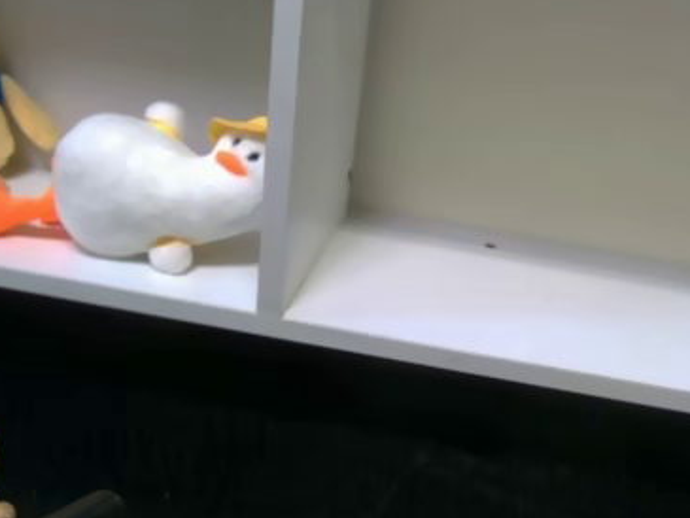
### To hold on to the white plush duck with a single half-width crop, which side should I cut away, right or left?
Right.

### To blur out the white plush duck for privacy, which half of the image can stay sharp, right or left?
Right.

